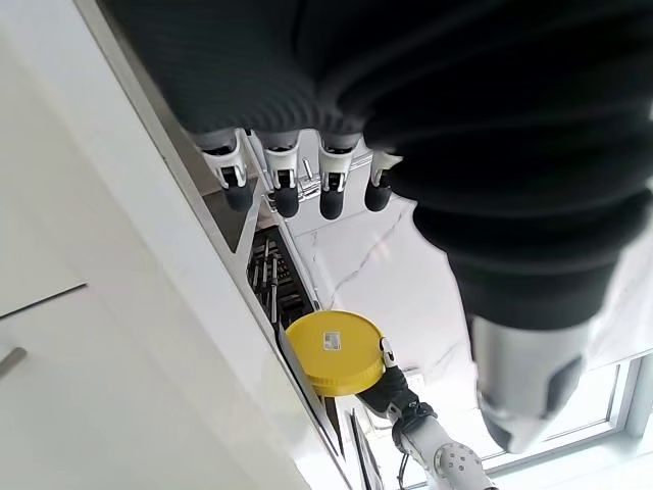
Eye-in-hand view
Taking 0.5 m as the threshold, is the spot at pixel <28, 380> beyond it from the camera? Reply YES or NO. NO.
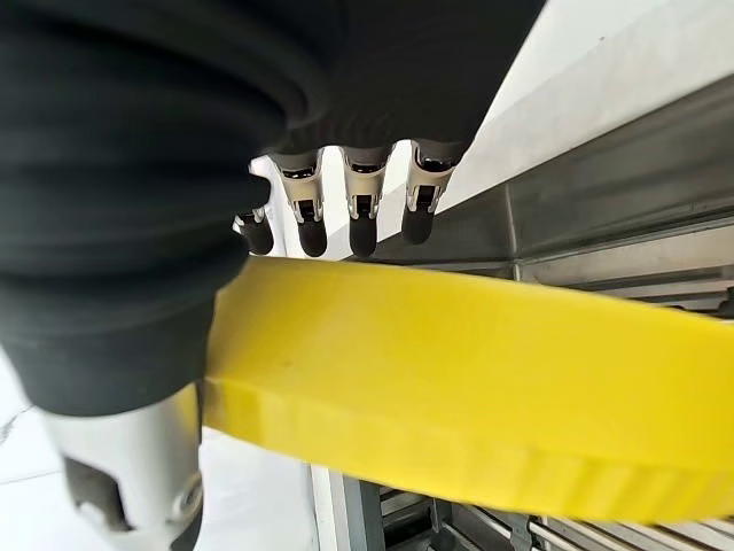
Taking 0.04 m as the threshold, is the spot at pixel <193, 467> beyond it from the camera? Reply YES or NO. YES.
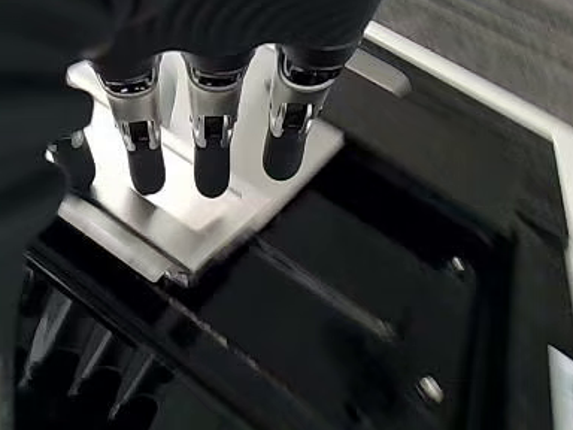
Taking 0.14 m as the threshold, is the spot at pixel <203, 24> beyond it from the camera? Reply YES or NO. NO.
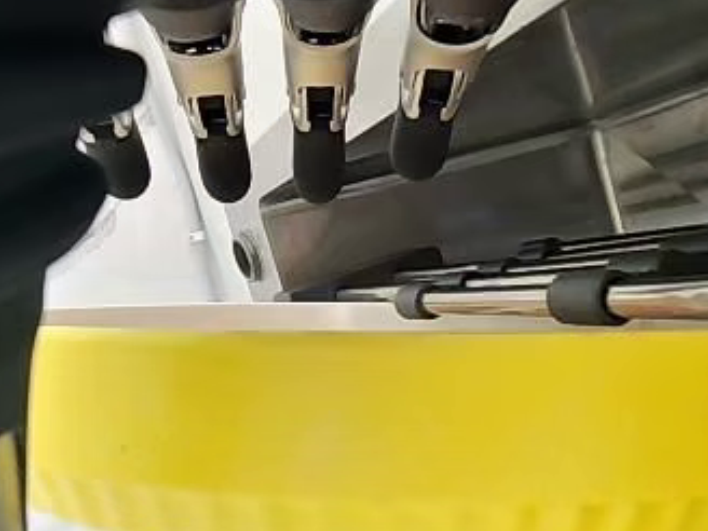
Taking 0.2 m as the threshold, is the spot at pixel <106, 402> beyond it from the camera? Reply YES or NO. NO.
